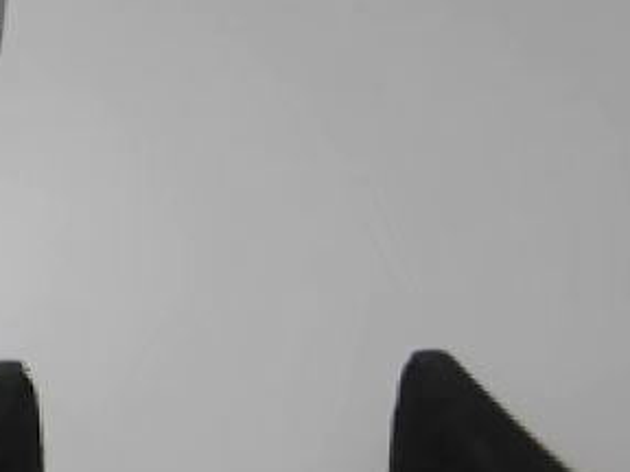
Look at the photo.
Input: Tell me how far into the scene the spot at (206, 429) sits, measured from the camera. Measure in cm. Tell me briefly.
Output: 31.6cm or so.
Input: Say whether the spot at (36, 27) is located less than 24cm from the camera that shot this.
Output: No
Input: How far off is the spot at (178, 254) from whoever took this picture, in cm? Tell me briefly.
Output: 33.5cm.
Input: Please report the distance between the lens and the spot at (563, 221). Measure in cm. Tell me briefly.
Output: About 35.6cm from the camera.
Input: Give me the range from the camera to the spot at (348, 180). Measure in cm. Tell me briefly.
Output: About 35.2cm from the camera.
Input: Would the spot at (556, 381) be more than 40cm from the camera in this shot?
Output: No
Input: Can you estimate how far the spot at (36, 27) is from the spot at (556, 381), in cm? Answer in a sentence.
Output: My estimate is 20.5cm.
